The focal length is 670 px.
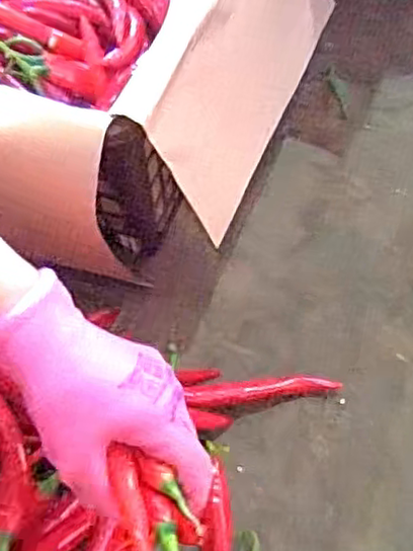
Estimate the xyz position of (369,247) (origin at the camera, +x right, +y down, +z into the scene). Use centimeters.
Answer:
(15.0, -2.6, 59.8)

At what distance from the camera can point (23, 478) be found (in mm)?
476

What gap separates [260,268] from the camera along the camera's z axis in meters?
0.603

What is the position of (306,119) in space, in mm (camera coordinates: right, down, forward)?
(104, -163, 679)

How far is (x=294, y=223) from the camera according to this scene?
0.626 metres

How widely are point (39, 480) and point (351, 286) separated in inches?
11.64

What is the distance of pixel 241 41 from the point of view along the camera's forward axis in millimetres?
505

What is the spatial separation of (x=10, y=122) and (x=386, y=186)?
13.99 inches

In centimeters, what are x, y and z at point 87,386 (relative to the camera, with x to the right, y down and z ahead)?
(-6.3, 5.9, 37.1)

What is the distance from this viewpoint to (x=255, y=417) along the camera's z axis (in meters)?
0.528

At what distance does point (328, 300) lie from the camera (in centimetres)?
58.2

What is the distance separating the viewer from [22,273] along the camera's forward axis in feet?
1.260

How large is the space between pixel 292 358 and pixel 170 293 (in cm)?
11.8

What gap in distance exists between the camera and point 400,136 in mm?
659

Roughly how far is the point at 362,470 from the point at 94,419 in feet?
0.777

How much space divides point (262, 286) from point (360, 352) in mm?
105

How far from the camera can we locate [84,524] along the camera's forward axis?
47.0cm

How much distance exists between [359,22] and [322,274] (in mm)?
330
